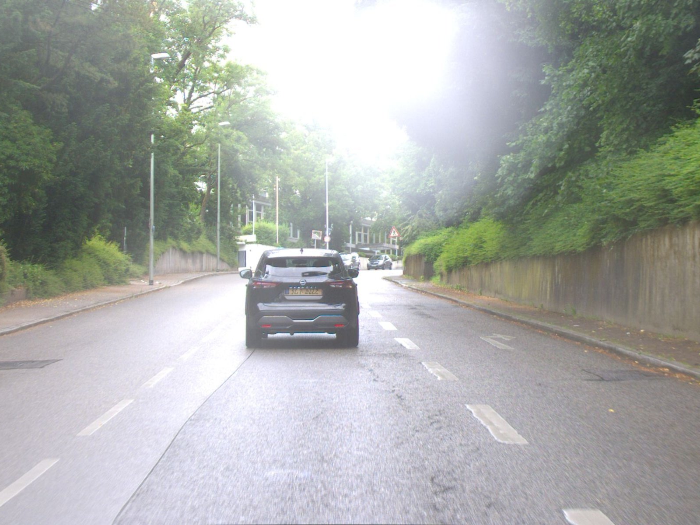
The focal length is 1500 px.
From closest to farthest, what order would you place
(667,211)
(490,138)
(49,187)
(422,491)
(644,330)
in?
(422,491) → (667,211) → (644,330) → (490,138) → (49,187)

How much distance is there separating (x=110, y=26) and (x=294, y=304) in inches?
888

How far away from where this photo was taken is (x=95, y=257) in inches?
2423

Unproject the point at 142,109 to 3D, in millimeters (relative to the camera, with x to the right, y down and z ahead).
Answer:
(-7089, -5221, 51181)

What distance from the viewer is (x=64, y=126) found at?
161 ft

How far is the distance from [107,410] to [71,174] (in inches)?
1281

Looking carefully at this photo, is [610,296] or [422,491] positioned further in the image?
[610,296]

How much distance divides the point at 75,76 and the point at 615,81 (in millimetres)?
17941

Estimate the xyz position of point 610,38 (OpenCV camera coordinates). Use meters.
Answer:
(5.85, -4.99, 33.74)

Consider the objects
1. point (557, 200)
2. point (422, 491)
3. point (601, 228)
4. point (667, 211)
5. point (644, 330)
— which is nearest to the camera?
point (422, 491)

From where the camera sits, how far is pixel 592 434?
13.0m

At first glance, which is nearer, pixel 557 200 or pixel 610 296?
pixel 610 296

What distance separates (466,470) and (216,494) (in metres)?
2.04

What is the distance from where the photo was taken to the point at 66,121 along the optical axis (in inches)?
1949

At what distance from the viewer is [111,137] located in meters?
49.6

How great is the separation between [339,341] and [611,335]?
6.38m

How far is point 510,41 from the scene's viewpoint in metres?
36.8

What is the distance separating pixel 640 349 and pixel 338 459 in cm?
1255

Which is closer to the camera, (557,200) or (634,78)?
(634,78)

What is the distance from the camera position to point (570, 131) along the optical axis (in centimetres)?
3343

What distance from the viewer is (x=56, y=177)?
43.4 meters

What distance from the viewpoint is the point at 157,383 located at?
60.5ft

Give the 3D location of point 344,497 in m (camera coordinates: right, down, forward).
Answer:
(-0.04, 1.49, 9.55)
